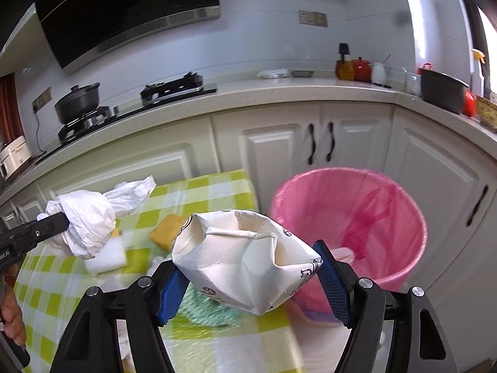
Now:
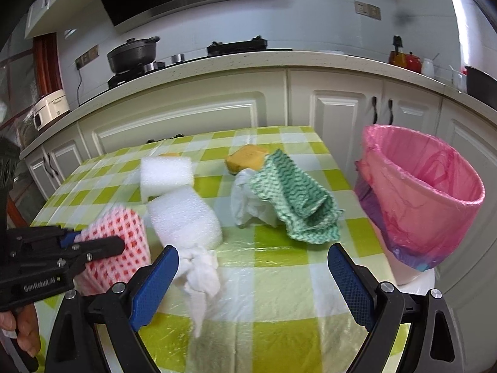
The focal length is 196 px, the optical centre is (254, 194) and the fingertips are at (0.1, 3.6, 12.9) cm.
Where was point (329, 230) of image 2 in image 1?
[228, 311]
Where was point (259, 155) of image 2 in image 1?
[176, 228]
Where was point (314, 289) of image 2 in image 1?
[216, 359]
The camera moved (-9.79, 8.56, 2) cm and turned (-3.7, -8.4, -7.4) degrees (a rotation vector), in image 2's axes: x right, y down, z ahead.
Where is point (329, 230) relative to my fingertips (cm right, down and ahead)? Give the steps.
In image 1: (228, 311)
Lens distortion: too large to triangulate
Depth ≈ 19.8 cm
Right of the camera ≈ 8.2 cm
Down from the camera ≈ 3.8 cm
From the fingertips = (right, down, depth) - fingertips = (8.2, 3.8, 19.8) - (0.1, 3.6, 12.9) = (8.1, 0.2, 6.9) cm
Would closing now pinch that exact spot? no
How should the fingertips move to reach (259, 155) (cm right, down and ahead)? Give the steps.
In image 1: (176, 228)
Lens distortion: too large to triangulate
Depth ≈ 30.6 cm
Right of the camera ≈ 0.9 cm
Down from the camera ≈ -6.2 cm
From the fingertips = (right, down, depth) - fingertips = (0.9, -6.2, 30.6) - (0.1, 3.6, 12.9) = (0.8, -9.8, 17.7) cm
Would closing now pinch that exact spot? no
